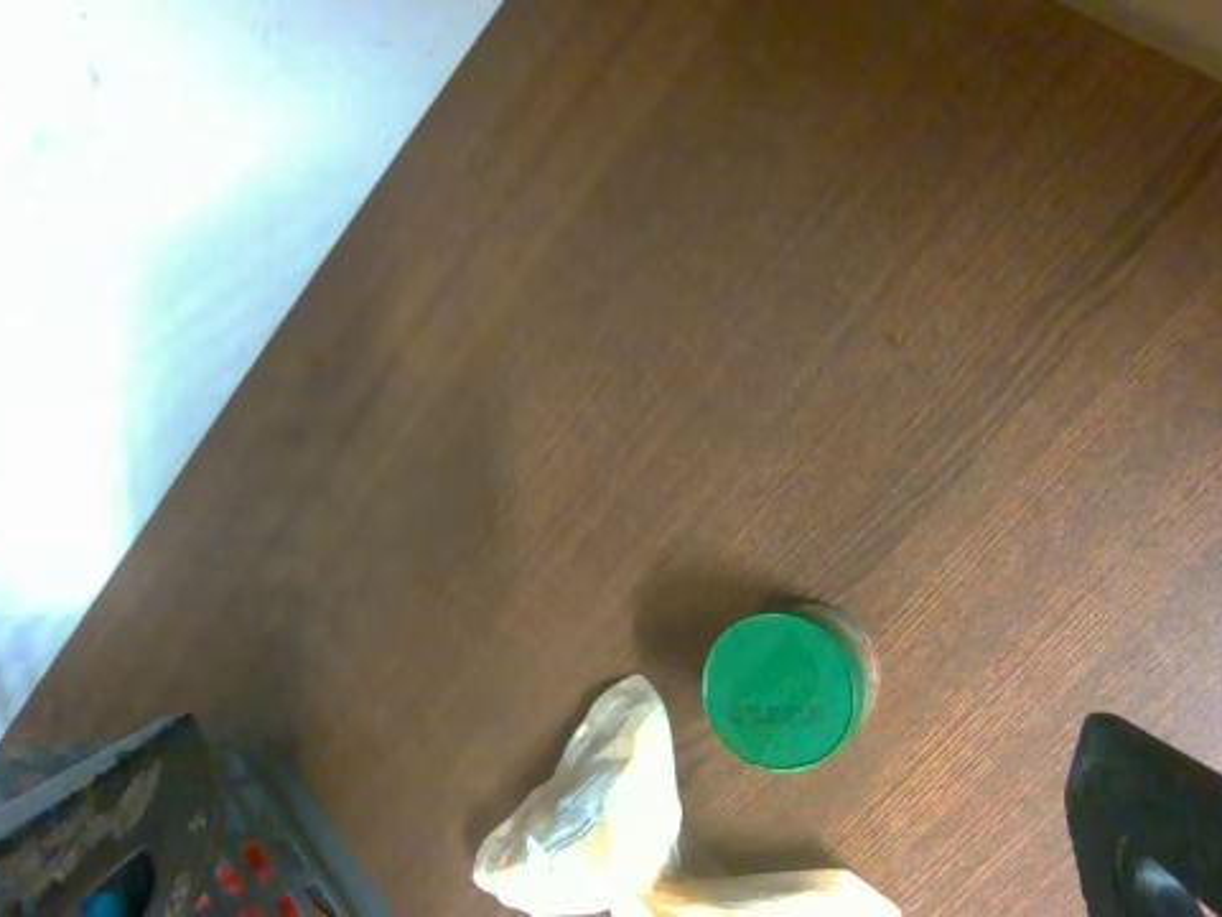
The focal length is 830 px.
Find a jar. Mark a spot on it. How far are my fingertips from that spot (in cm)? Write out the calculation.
Where the fingertips would meet: pixel (647, 759), depth ≈ 9.5 cm
Jar: pixel (782, 686), depth ≈ 34.4 cm
Forward = object depth − fingertip depth = 34.4 − 9.5 = 24.9 cm
Right of the fingertips ≈ 5.6 cm
Down from the fingertips ≈ 6.1 cm
Distance = √(forward² + right² + down²) = √(24.9² + 5.6² + 6.1²) = 26.2 cm
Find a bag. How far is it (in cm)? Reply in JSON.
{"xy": [596, 816], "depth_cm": 39.0}
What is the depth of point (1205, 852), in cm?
7.0
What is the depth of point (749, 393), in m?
0.454
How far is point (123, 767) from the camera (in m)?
0.079
